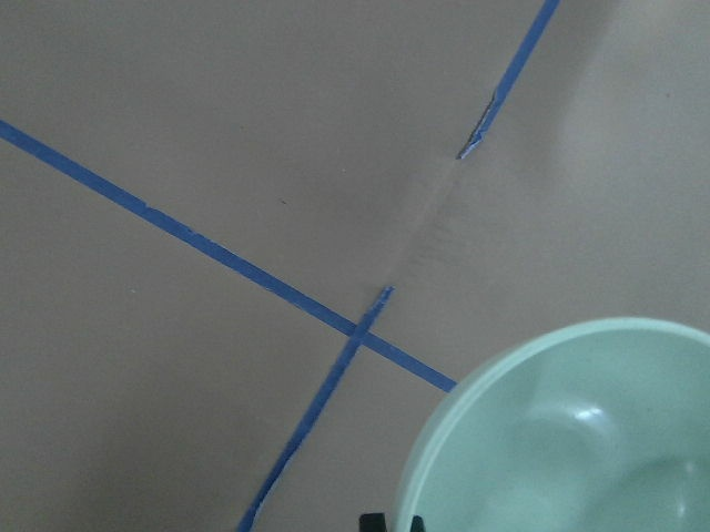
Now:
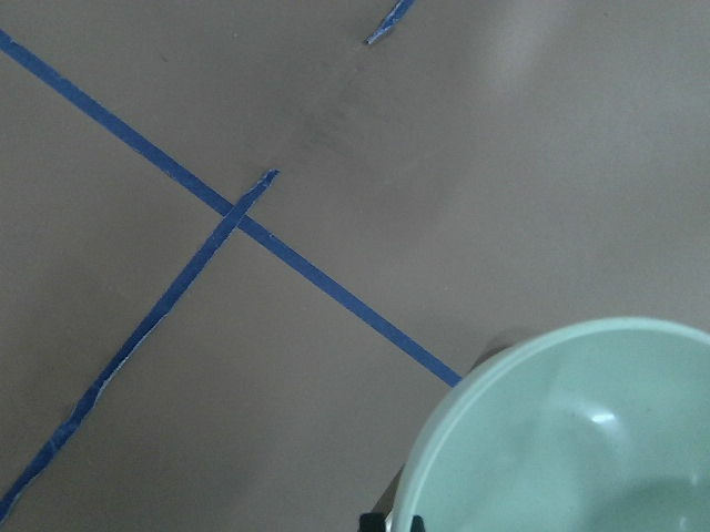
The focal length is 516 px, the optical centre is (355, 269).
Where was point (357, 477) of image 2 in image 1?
out of view
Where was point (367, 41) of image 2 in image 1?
[460, 156]
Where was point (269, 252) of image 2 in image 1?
[392, 363]
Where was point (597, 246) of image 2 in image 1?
[685, 314]
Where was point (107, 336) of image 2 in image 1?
[259, 461]
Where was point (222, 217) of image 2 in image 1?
[348, 337]
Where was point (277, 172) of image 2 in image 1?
[392, 289]
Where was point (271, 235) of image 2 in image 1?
[393, 347]
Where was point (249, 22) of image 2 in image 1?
[352, 156]
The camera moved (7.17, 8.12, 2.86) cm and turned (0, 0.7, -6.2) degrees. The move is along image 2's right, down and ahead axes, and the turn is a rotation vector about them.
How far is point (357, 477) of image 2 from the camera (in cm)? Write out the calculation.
In image 1: out of view, so can't triangulate
Depth ≈ 35.3 cm
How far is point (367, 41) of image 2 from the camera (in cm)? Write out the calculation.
In image 1: (460, 156)
Lens distortion: small
Corrected for the turn = (460, 156) rotated by (0, -0.7, 6.2) degrees = (465, 168)
Parallax in y = 168 − 41 = 127 px
Pixels from centre = 168 − 269 = -101 px
Depth = (focal length × move down − pixels from centre × move ahead) / parallax = (516 × 8.12 − (-101) × 2.86) / 127 = (4189.92 − (-288.86)) / 127 = 4478.78 / 127 = 35.3 cm
